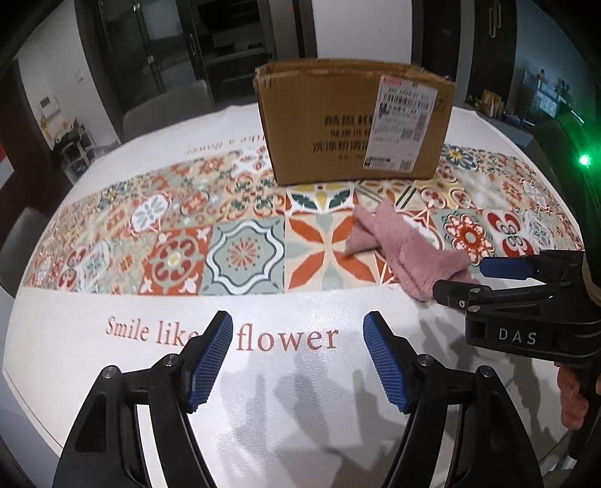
[request] What's the distance to the point at (143, 100) from the camera position? Measure in mm. No need to be exact. Don't use digits.
[reply] One thousand one hundred forty-nine millimetres
[request] The point at (200, 262) — depth? Measure in mm. No need to be exact. Don't use digits.
[reply] Two hundred forty-four millimetres
[request] Estimate, in the real 3D scene, the distance from the point at (227, 186) to the point at (200, 262). Measure in mm. No need to be exact. Don't use digits.
[reply] One hundred thirty-four millimetres
[request] Can you tell how far the point at (227, 186) is from the camera? Measure in mm. No need to be exact. Don't use digits.
[reply] Three hundred nineteen millimetres
[request] The point at (456, 161) and the point at (131, 93): distance? Measure in mm. No need to be exact. Don't use digits.
[reply] Two thousand eight millimetres
[request] what is distance between the point at (337, 257) and the point at (143, 100)
Measure in mm. No need to be exact. Don't use digits.
[reply] One thousand nine hundred eight millimetres
[request] How far off is the point at (298, 131) from whoever took this picture? Measure in mm. No need to be exact. Don't use digits.
[reply] Two hundred thirty-one millimetres
